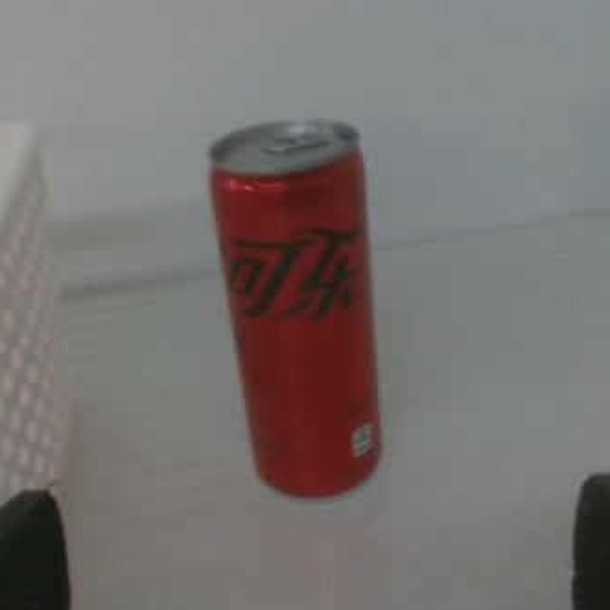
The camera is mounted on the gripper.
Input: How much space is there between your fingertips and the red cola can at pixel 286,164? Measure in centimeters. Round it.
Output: Approximately 18 cm.
